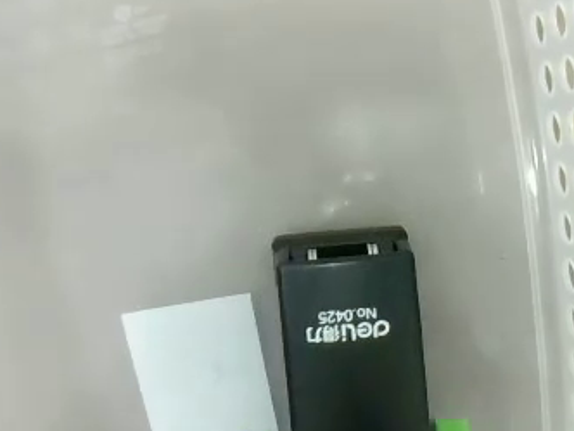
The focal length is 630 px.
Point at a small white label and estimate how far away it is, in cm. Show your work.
Position in the image: (338, 324)
Opposite edges: (307, 328), (388, 321)
Size in pixels = √((388 - 307)² + (328 - 321)²) = 81 px
True size ≈ 1.6 cm
Depth = focal length × true size / size in pixels = 630 × 1.6 / 81 = 12.4 cm
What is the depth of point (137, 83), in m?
0.15
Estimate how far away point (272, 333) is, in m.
0.16
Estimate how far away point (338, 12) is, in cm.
14.3
